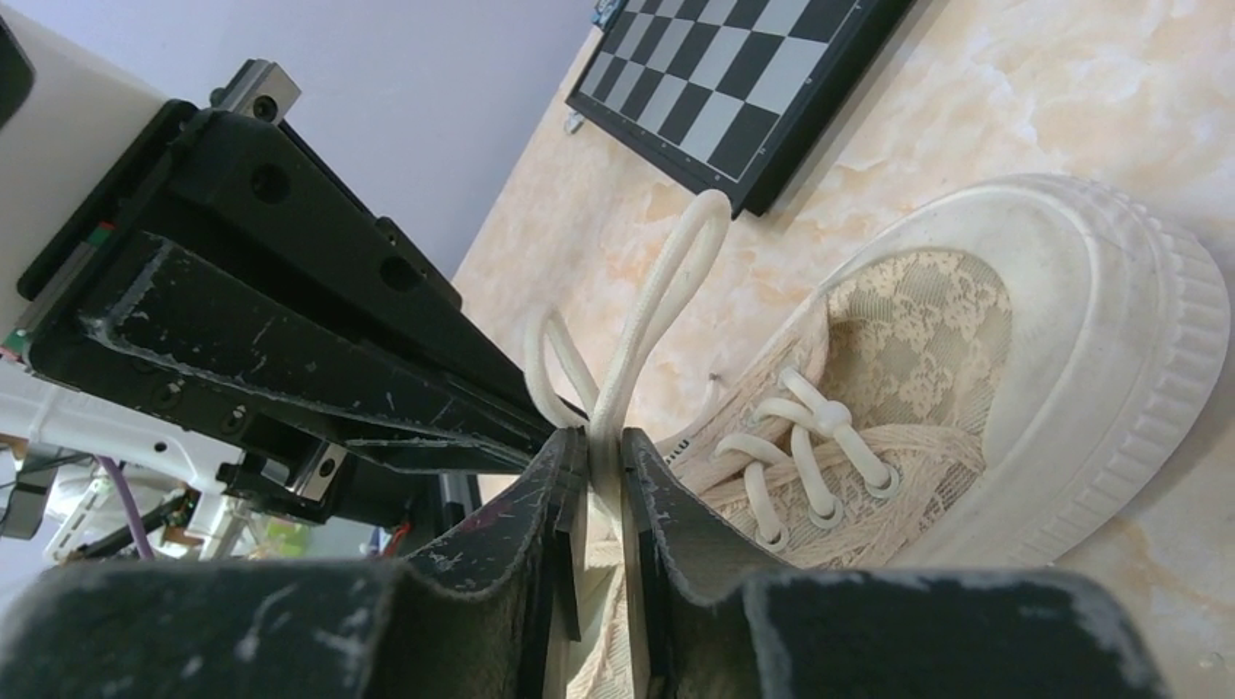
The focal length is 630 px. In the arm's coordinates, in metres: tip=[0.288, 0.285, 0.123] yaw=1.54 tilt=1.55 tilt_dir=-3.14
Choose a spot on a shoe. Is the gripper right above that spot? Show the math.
Shoe: at (970, 393)
Going straight down, the gripper lands at: (740, 497)
Error right in the picture ≈ 0.061 m
Error up in the picture ≈ 0.009 m
Picture right, in the arm's axes = (cos(yaw), sin(yaw)) = (cos(1.54), sin(1.54)) = (0.031, 1.000)
Picture up, in the arm's axes = (-sin(yaw), cos(yaw)) = (-1.000, 0.031)
Move = error right × picture right + error up × picture up = 0.061 × (0.031, 1.000) + 0.009 × (-1.000, 0.031) = (-0.007, 0.061) m
Goal = tip + move = (0.288, 0.285) + (-0.007, 0.061) = (0.281, 0.346) m
Length of the move = √((-0.007)² + 0.061²) = 0.061 m
Lined up (within 0.02 m)? 0.061 ≥ 0.02, so no
